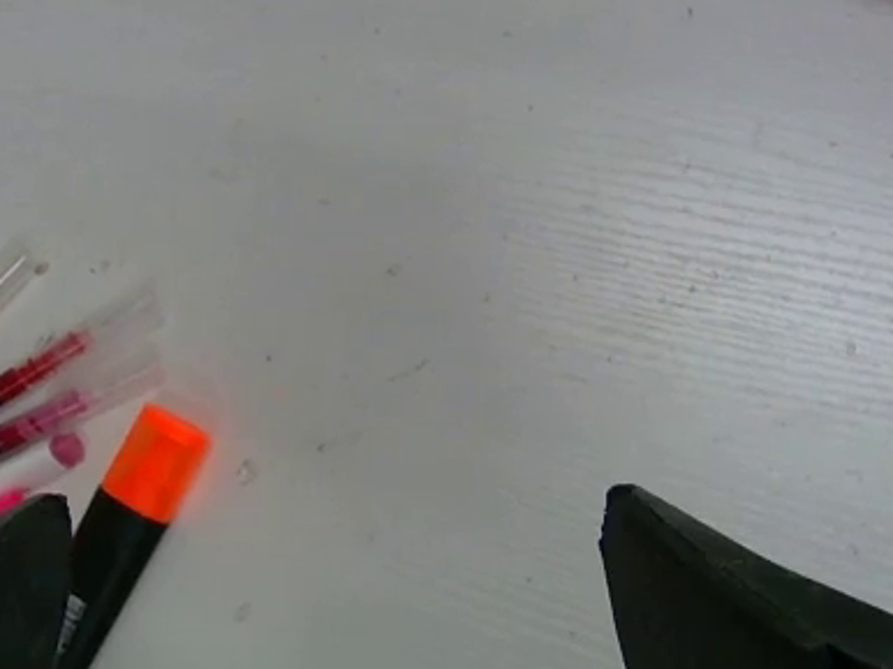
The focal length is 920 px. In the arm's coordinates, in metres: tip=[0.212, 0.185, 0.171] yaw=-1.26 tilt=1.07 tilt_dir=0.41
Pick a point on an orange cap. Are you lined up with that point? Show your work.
Orange cap: at (156, 466)
Going straight down, the gripper lands at: (442, 535)
Offset right in the picture ≈ -0.092 m
Offset up in the picture ≈ 0.023 m
Picture right, in the arm's axes = (cos(yaw), sin(yaw)) = (cos(-1.26), sin(-1.26)) = (0.306, -0.952)
Picture up, in the arm's axes = (-sin(yaw), cos(yaw)) = (0.952, 0.306)
Move = offset right × picture right + offset up × picture up = -0.092 × (0.306, -0.952) + 0.023 × (0.952, 0.306) = (-0.006, 0.095) m
New position = tip + move = (0.212, 0.185) + (-0.006, 0.095) = (0.206, 0.280) m
Distance to move = √((-0.006)² + 0.095²) = 0.095 m
Lined up (within 0.02 m)? 0.095 ≥ 0.02, so no
